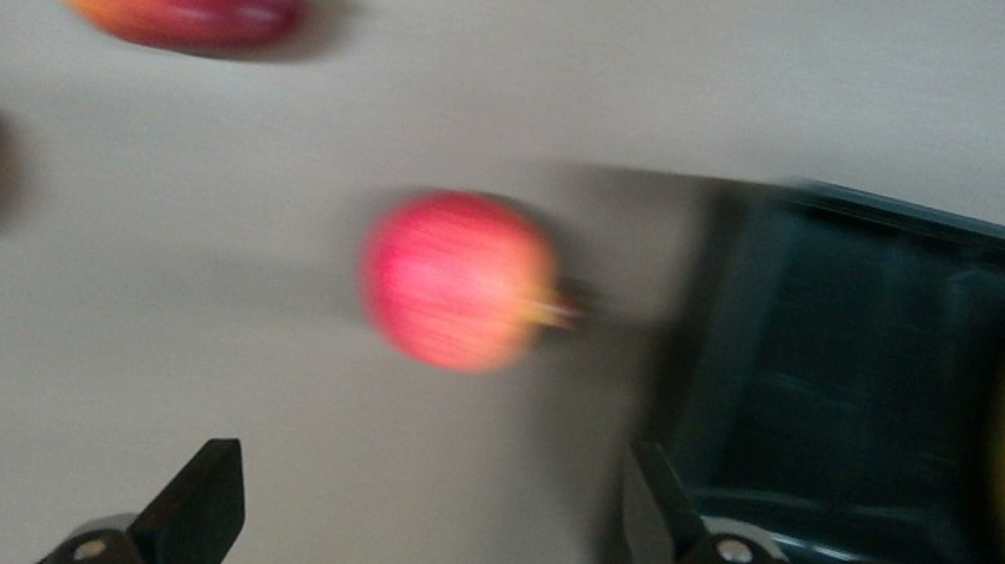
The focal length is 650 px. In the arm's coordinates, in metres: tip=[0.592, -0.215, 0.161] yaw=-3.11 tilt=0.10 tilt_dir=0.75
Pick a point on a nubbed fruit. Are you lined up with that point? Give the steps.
Nubbed fruit: at (454, 283)
Where the gripper would land: (466, 349)
Gap right in the picture ≈ -0.004 m
Gap up in the picture ≈ 0.028 m
Picture right, in the arm's axes = (cos(yaw), sin(yaw)) = (cos(-3.11), sin(-3.11)) = (-1.000, -0.032)
Picture up, in the arm's axes = (-sin(yaw), cos(yaw)) = (0.032, -1.000)
Move = gap right × picture right + gap up × picture up = -0.004 × (-1.000, -0.032) + 0.028 × (0.032, -1.000) = (0.005, -0.028) m
Goal = tip + move = (0.592, -0.215) + (0.005, -0.028) = (0.597, -0.243) m
Length of the move = √(0.005² + (-0.028)²) = 0.028 m
Lined up (within 0.02 m)? 0.028 ≥ 0.02, so no
